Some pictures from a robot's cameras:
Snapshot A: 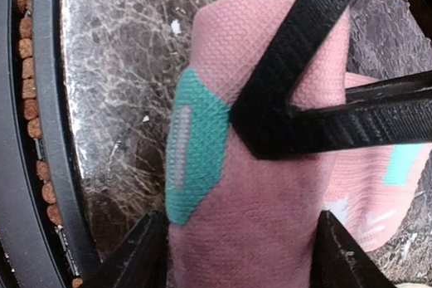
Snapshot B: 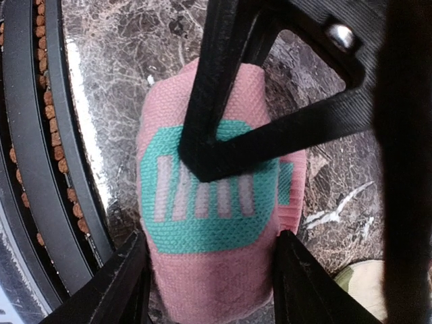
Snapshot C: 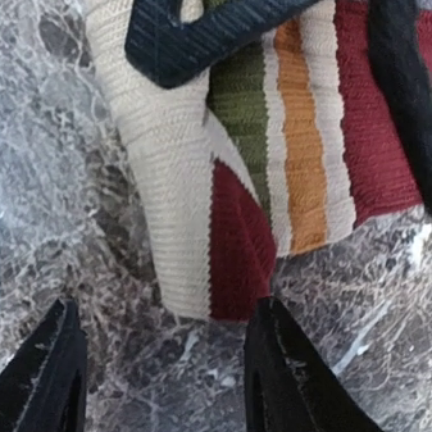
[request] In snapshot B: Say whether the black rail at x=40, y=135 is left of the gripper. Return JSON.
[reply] {"value": true}
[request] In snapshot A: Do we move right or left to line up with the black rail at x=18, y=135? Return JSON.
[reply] {"value": "left"}
